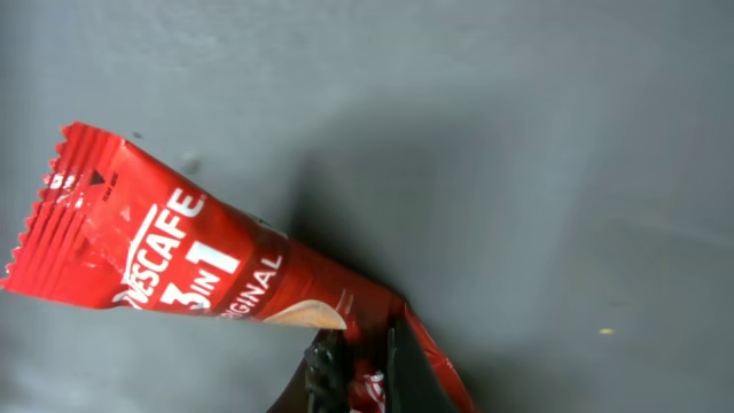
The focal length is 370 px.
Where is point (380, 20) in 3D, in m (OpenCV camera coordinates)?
(0.003, -0.040, 0.079)

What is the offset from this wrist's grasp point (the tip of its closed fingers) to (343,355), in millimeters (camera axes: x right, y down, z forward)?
(-4, -4, -20)

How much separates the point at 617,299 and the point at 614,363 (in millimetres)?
18

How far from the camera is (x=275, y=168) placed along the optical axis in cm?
9.2

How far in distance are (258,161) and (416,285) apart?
0.050 meters

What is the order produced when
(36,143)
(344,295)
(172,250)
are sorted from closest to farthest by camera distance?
1. (172,250)
2. (344,295)
3. (36,143)

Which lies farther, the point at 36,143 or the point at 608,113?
the point at 36,143

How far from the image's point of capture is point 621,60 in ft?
0.246

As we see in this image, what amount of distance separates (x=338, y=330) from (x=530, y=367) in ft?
0.178

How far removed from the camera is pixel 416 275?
0.094 metres

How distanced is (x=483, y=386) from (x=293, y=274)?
0.065 metres

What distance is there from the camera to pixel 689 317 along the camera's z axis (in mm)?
87

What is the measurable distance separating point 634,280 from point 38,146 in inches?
6.21

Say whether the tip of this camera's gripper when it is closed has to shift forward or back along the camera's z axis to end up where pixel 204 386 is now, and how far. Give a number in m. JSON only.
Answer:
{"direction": "forward", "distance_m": 0.019}

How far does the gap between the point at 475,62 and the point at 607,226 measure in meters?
0.047

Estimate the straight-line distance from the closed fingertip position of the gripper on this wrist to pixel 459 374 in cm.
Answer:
2.8

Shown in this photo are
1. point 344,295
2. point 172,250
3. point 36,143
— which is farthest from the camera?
point 36,143

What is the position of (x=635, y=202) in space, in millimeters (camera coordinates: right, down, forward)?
(59, -1, 82)

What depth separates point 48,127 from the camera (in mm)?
99

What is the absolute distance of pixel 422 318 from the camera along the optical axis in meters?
0.097

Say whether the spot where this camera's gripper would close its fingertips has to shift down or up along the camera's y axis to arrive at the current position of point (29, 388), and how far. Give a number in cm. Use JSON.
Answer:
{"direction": "down", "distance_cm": 2.8}

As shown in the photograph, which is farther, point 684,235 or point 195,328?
point 195,328

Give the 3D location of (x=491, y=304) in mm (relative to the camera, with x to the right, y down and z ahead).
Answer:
(31, 24, 93)

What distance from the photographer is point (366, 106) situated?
0.085 m

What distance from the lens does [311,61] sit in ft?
0.276

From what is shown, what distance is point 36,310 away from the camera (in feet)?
0.384
